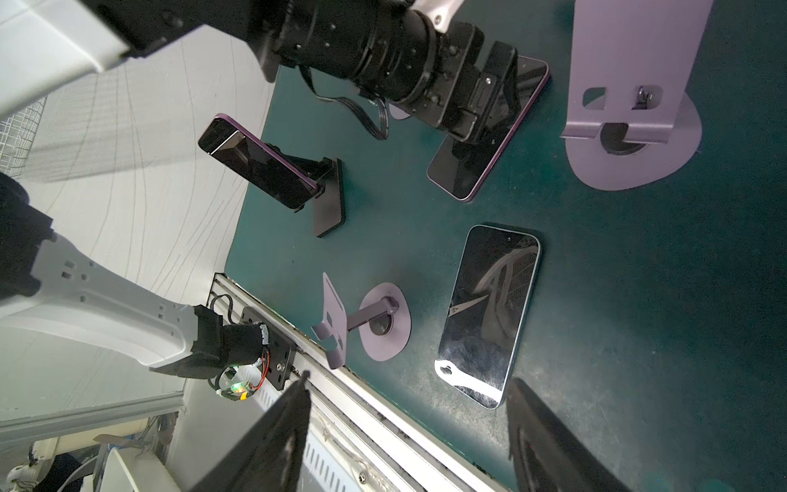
What's the grasp width for the blue-rimmed phone seen at (490,315)? -> 6.9 cm or so.
Please tell me whether the blue-rimmed phone seen at (490,315) or the dark phone seen at (259,170) is farther from the camera. -> It's the dark phone.
